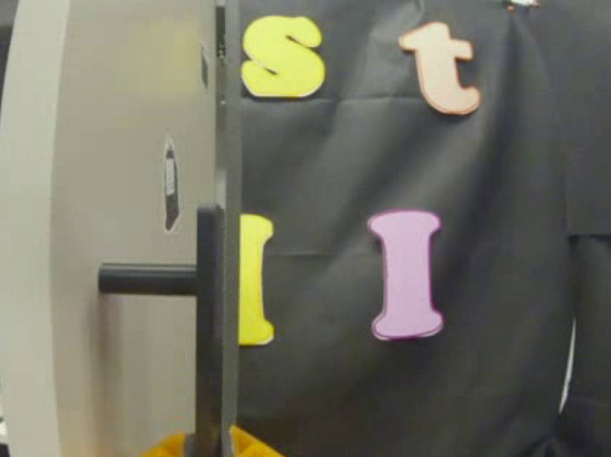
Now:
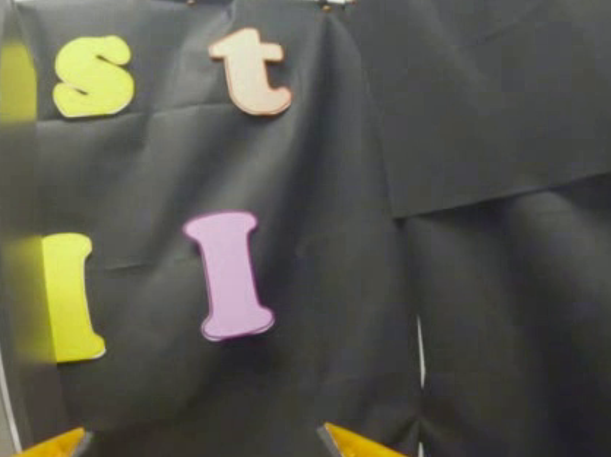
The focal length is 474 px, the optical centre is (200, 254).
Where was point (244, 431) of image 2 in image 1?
[392, 433]
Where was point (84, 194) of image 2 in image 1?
[269, 177]
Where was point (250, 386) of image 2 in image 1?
[406, 387]
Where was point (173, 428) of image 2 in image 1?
[325, 424]
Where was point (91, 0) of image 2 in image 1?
out of view
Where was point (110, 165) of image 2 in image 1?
[297, 150]
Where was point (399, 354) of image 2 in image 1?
[549, 373]
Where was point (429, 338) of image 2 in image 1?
[579, 361]
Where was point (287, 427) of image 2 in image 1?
[432, 431]
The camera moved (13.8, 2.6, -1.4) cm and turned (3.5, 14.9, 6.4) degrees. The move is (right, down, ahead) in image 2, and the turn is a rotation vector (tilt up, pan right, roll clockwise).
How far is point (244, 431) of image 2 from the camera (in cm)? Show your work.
Match in image 1: (392, 433)
Lens distortion: too large to triangulate
Depth by eye ≈ 105.2 cm
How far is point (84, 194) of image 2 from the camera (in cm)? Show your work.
Match in image 1: (269, 177)
Lens distortion: too large to triangulate
Depth by eye ≈ 106.8 cm
